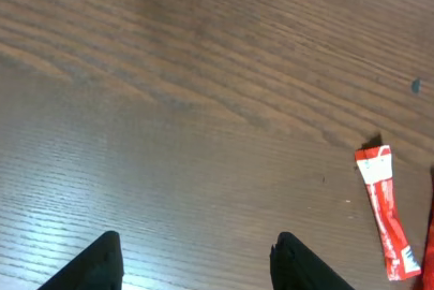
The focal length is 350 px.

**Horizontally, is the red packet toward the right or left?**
Right.

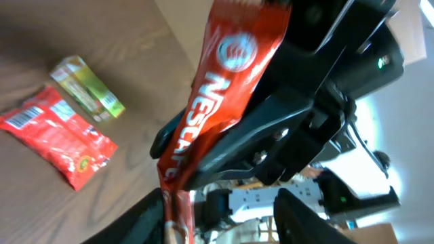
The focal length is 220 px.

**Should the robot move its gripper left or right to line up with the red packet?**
Left.

